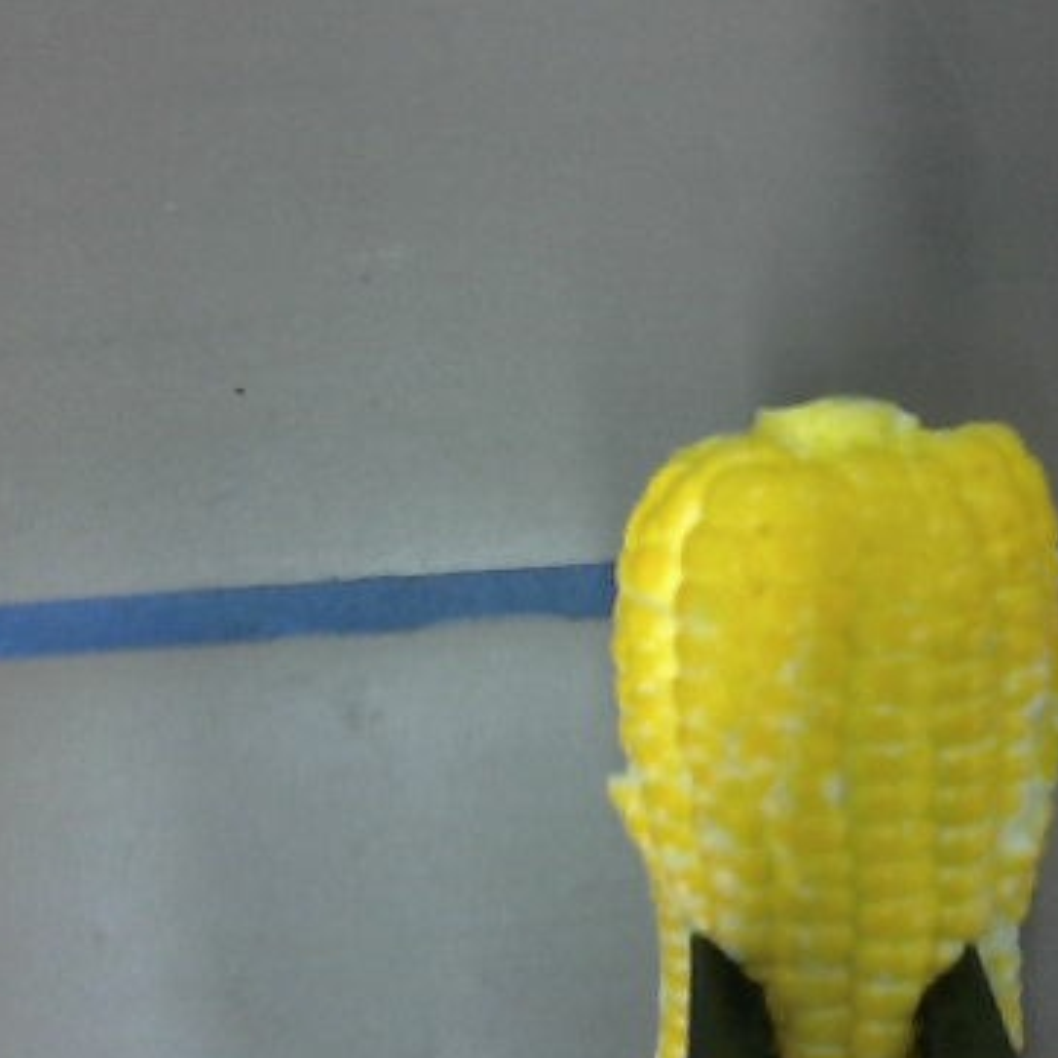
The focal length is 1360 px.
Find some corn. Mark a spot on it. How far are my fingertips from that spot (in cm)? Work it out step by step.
Where the fingertips would meet: pixel (829, 1020), depth ≈ 16.0 cm
Corn: pixel (843, 644), depth ≈ 14.8 cm
Forward = object depth - fingertip depth = 14.8 - 16.0 = -1.2 cm
Right of the fingertips ≈ 0.1 cm
Down from the fingertips ≈ -4.5 cm
Straight-line distance = sqrt(forward^2 + right^2 + down^2) = sqrt((-1.2)^2 + 0.1^2 + (-4.5)^2) = 4.7 cm
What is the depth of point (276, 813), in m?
0.243
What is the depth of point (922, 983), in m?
0.148
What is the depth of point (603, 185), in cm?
23.6
